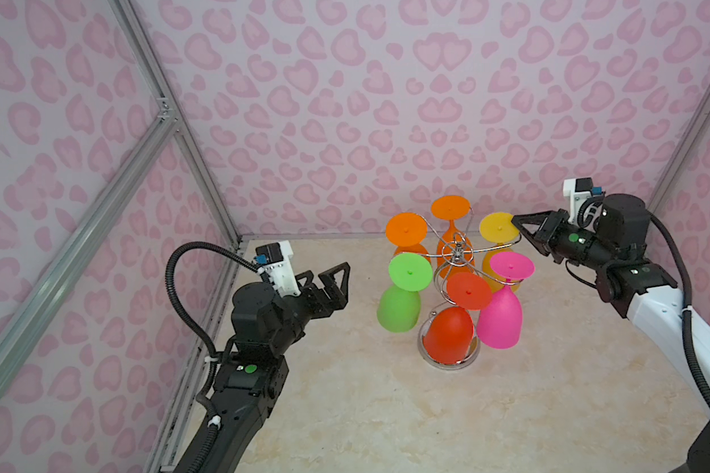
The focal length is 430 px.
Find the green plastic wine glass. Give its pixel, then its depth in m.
(409, 273), 0.713 m
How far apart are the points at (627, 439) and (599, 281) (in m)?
0.433
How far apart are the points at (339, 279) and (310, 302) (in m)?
0.454
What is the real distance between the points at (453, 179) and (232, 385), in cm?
76.7
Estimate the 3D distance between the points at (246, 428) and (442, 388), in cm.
49.8
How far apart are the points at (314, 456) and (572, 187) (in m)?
0.703
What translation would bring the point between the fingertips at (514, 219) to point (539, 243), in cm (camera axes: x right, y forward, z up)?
2.2, -8.0, -4.9
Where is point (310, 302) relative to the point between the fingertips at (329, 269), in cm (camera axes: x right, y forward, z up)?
-1.2, -8.7, -5.4
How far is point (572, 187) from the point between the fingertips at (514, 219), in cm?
11.2
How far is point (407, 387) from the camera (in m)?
0.938
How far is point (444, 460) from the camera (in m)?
0.840
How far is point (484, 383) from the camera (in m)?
0.947
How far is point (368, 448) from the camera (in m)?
0.856
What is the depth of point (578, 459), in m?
0.841
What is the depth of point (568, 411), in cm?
90.3
